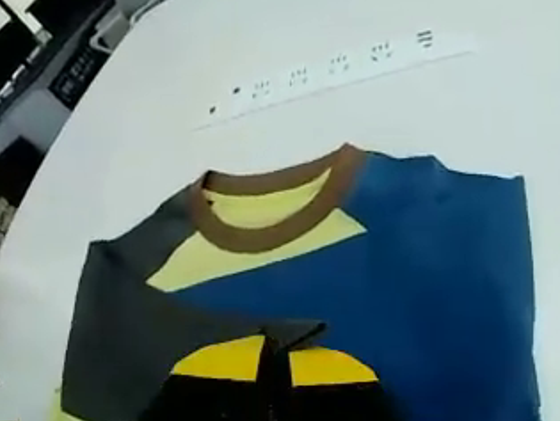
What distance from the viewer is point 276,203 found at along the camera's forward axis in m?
0.269

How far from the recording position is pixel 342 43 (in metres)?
0.343

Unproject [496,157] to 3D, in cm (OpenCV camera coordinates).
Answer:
(13.4, -2.9, 20.1)

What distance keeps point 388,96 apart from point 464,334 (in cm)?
19.0

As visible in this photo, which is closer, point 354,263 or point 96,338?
point 354,263

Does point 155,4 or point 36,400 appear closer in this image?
point 36,400

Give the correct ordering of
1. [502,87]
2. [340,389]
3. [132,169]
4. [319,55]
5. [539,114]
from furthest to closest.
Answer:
[132,169] > [319,55] > [502,87] > [539,114] > [340,389]

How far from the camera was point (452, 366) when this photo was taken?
0.152 metres

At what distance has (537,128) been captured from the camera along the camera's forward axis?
0.193m

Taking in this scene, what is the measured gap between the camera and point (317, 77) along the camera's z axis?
334mm

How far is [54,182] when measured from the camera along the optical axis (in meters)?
0.554

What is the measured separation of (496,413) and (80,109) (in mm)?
834

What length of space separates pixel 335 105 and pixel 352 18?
0.138 meters

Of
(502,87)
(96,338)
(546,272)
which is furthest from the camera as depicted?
(96,338)

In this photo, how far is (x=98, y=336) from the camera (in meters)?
0.281

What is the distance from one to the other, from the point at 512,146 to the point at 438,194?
60mm

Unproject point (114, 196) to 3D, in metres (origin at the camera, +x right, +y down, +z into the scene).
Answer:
(-0.192, -0.013, 0.407)

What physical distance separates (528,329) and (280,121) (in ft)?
0.845

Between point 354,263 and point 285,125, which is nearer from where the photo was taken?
point 354,263

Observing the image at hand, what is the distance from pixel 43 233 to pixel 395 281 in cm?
48.7

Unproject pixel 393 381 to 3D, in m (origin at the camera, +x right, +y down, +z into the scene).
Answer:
(0.055, 0.085, 0.165)

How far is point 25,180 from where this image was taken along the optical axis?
2.131 m

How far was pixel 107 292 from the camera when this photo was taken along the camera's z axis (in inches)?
12.11
